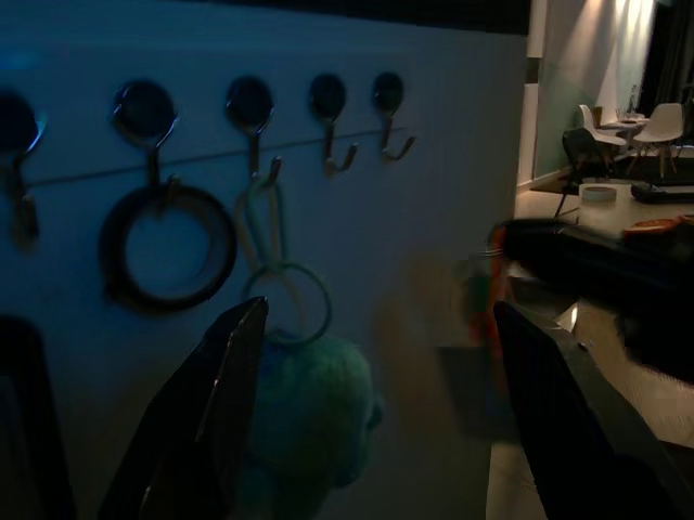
Question: Is the spot at pixel (264, 135) or the spot at pixel (444, 31) the nearer one? Format: JSON
Answer: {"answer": "spot at pixel (264, 135)"}

Question: Which one is more in the foreground, the spot at pixel (249, 342) or the spot at pixel (169, 226)? Format: JSON
Answer: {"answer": "spot at pixel (249, 342)"}

Question: If I'm looking through this camera, how far away is the spot at pixel (127, 258)? In cm, please. Format: JSON
Answer: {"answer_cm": 16.1}

Question: Depth comparison between the spot at pixel (50, 121) and the spot at pixel (192, 206): which is farther? Format: JSON
Answer: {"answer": "spot at pixel (192, 206)"}

Question: Give me the direct distance from the spot at pixel (169, 226) to the spot at pixel (192, 206). In cm, please. Format: JSON
Answer: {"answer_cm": 1.2}

Question: Estimate the true distance between the spot at pixel (127, 258) and the spot at pixel (249, 342). In cm, please. Format: JSON
Answer: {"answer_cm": 9.2}

